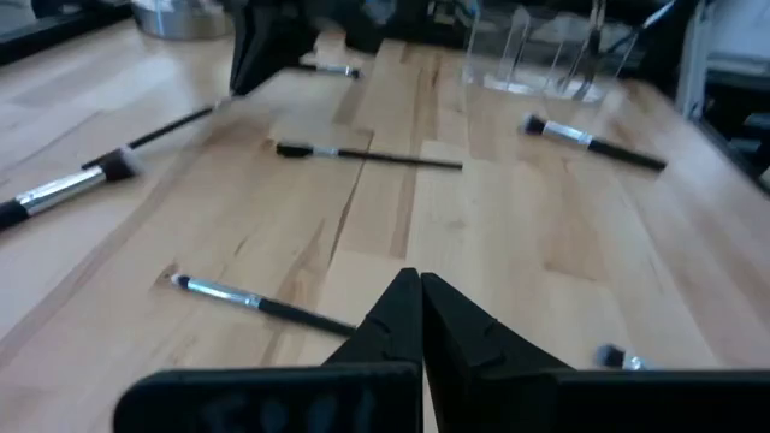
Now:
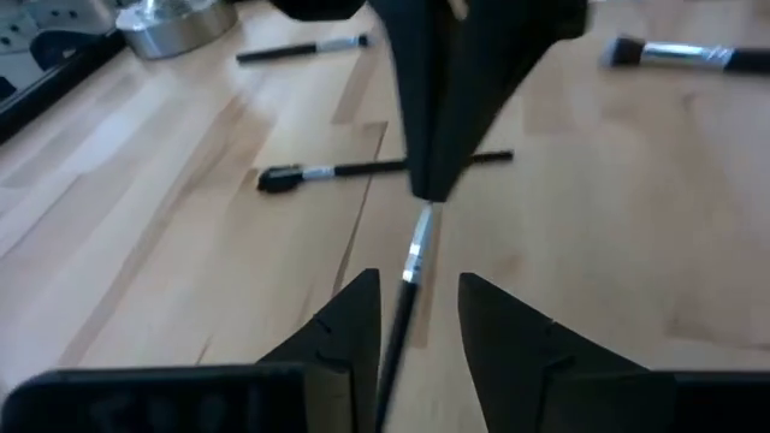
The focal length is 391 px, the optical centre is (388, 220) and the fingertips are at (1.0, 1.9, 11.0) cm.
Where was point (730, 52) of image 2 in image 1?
[591, 137]
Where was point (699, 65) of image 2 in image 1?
[574, 142]
